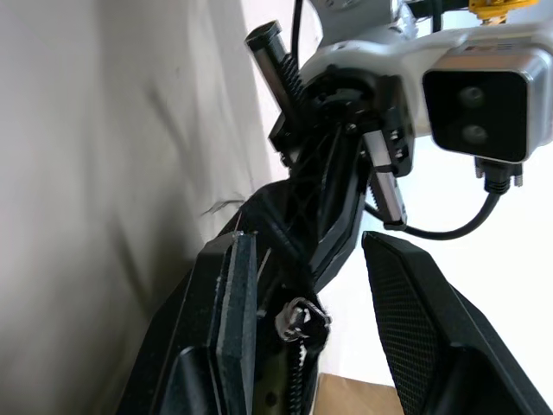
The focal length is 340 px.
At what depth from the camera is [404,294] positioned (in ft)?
0.238

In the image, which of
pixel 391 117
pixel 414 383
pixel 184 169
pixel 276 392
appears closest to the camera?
pixel 414 383

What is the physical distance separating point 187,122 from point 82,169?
83 millimetres

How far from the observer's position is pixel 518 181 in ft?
0.504

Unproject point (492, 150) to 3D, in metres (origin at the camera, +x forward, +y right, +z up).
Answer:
(0.129, 0.084, 0.022)

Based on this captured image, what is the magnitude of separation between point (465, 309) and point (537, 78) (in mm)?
88

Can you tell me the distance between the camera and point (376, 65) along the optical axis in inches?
5.80

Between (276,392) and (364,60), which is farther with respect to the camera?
(364,60)

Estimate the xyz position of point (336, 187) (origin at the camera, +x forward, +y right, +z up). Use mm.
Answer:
(131, 25, 8)

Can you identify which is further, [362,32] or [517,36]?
[362,32]

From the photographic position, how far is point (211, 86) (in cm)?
22.8

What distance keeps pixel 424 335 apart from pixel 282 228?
6.6cm

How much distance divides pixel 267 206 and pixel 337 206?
0.091 ft

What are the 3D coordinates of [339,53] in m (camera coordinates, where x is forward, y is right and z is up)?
(0.155, 0.030, 0.071)

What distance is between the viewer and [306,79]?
0.163 metres

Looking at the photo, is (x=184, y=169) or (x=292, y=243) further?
(x=184, y=169)

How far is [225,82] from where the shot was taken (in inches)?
9.76

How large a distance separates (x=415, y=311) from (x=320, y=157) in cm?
8.2

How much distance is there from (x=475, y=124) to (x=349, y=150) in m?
0.047

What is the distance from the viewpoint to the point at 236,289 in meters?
0.070

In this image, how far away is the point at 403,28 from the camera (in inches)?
7.37

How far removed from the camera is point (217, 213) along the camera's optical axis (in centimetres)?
22.4

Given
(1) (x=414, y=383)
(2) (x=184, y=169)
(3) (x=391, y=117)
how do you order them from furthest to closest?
1. (2) (x=184, y=169)
2. (3) (x=391, y=117)
3. (1) (x=414, y=383)
